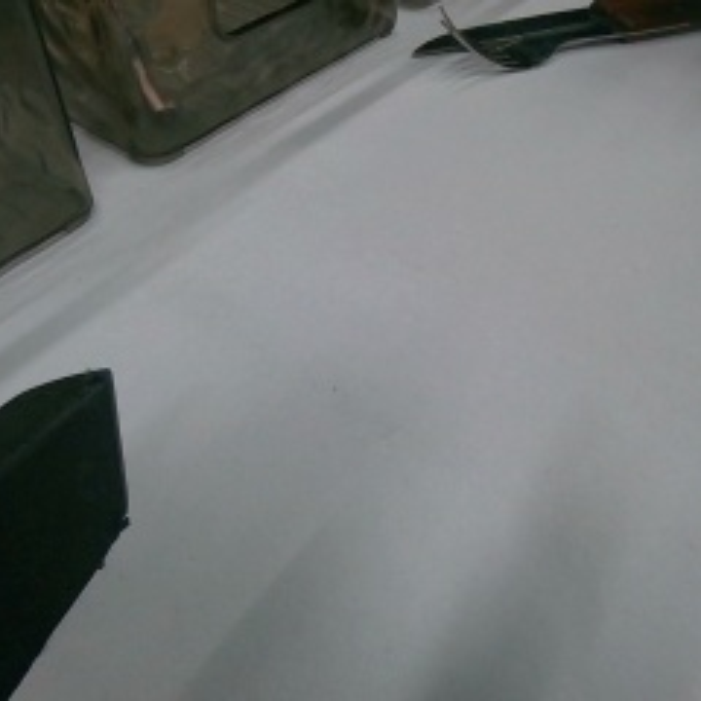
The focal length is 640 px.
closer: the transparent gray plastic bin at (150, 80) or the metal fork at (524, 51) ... transparent gray plastic bin
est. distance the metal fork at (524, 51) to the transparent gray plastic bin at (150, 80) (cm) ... 17.1
